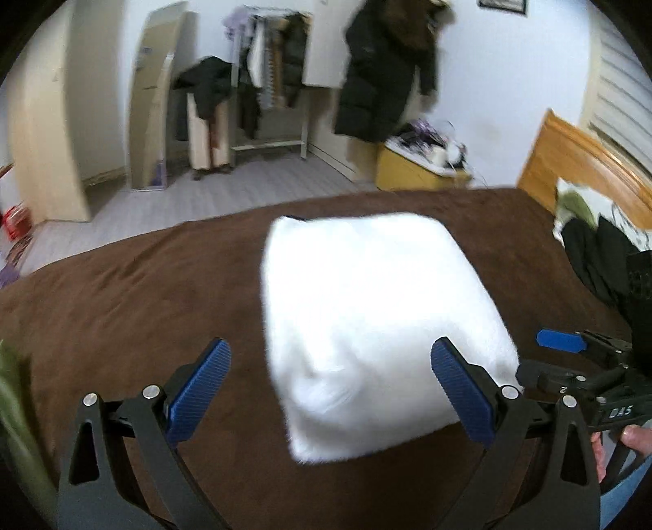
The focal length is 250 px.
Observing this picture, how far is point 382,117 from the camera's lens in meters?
1.251

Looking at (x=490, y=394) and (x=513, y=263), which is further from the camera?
(x=513, y=263)

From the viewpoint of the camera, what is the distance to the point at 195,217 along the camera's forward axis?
46.59 inches

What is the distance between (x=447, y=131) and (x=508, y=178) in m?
0.542

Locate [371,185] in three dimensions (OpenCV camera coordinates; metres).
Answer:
(0.305, -0.609, 1.660)

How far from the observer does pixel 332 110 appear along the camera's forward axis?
1559 millimetres

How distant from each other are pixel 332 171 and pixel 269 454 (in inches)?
72.93

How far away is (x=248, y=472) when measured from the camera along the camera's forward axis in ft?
0.533

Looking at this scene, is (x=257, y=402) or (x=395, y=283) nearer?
(x=257, y=402)

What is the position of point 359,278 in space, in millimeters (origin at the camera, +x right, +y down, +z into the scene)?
(32, 5, 254)

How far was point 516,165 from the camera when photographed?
1.008 metres

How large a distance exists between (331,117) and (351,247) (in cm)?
172.4

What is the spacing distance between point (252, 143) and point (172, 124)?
0.653m

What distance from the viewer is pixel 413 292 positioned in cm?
24.3

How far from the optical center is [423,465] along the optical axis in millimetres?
175

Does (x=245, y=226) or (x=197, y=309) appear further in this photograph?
(x=245, y=226)

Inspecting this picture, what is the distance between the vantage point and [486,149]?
1155mm

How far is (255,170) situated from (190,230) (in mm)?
1480

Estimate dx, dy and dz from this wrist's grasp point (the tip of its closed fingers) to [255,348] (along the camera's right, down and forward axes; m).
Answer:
(-0.076, 0.045, 0.119)

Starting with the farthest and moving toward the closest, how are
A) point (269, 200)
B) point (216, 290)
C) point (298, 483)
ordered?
point (269, 200)
point (216, 290)
point (298, 483)

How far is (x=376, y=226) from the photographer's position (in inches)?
12.39

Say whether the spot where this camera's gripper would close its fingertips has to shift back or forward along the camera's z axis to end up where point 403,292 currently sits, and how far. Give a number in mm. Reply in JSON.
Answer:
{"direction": "forward", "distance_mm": 112}

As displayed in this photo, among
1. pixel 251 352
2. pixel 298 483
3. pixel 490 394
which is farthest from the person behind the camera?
pixel 251 352

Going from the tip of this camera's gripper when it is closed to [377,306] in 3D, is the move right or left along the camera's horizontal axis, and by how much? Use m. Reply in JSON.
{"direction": "right", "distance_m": 0.047}

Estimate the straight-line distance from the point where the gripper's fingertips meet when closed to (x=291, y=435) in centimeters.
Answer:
12.9

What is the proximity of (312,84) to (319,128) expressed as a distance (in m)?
0.665

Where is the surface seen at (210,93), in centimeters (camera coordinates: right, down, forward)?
(-68.9, -105.5, 108.0)
